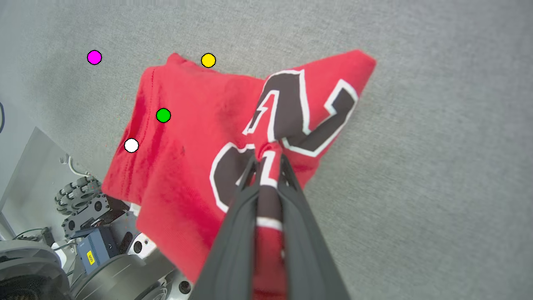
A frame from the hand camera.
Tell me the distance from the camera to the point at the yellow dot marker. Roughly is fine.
22 cm
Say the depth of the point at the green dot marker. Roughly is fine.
20 cm
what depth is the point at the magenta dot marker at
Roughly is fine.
27 cm
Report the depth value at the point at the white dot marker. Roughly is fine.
21 cm
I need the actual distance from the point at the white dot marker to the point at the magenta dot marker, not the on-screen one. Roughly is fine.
16 cm
